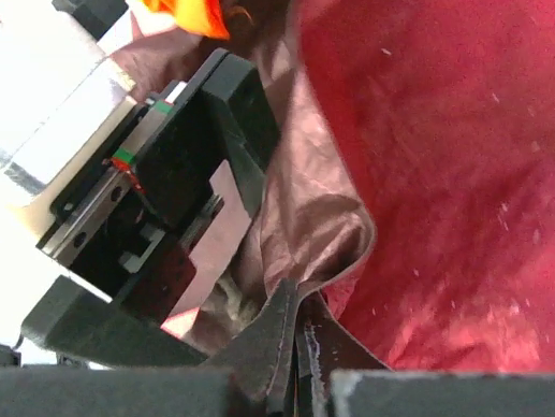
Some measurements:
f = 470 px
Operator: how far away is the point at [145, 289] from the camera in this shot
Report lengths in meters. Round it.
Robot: It's roughly 0.17 m from the lens.
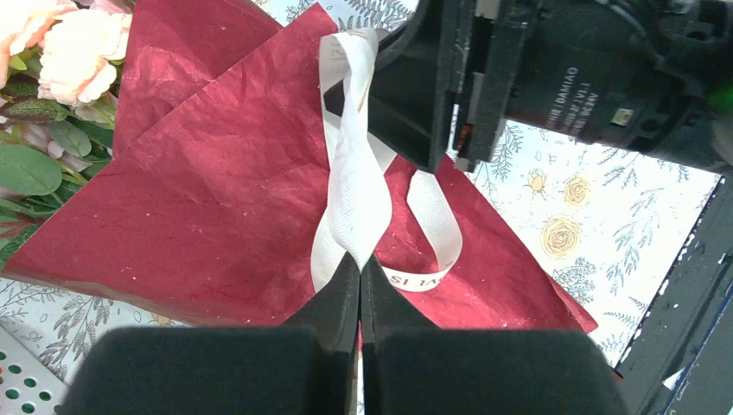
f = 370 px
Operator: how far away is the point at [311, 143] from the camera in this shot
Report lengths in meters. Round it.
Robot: It's roughly 0.24 m from the lens.
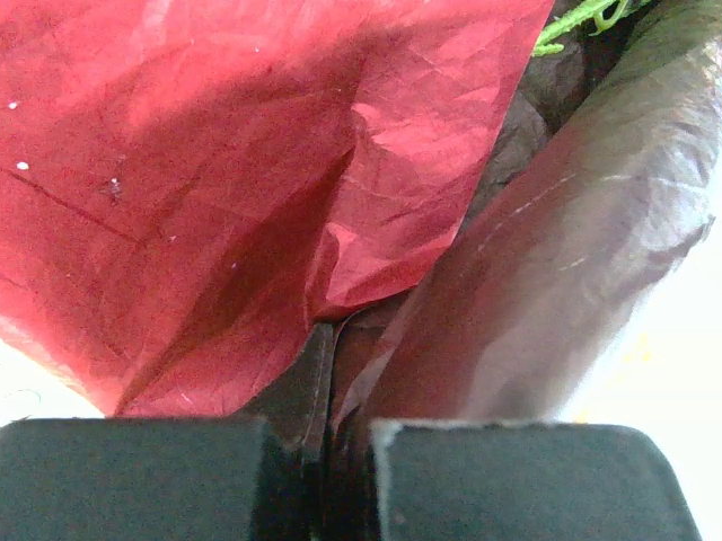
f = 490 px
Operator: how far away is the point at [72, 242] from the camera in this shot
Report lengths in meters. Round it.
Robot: It's roughly 0.10 m from the lens.
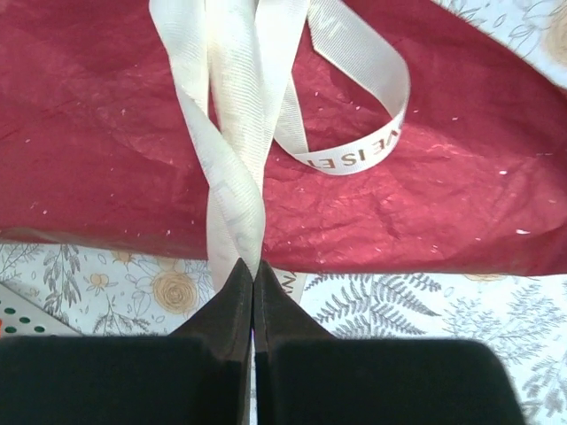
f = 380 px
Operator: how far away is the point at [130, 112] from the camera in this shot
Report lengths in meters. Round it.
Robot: It's roughly 0.19 m from the lens.
